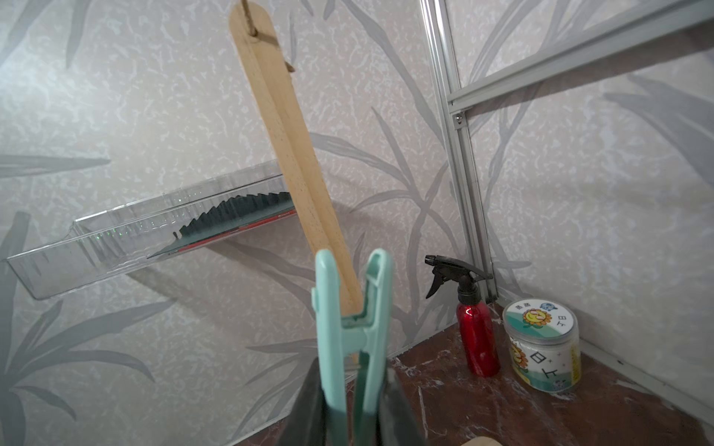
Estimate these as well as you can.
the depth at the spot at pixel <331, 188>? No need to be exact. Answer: around 47 cm
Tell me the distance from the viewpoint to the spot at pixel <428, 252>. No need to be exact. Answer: around 54 cm
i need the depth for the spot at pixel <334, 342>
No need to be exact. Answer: around 7 cm
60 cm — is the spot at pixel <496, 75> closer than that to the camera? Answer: yes
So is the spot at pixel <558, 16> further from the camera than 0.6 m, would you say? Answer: no
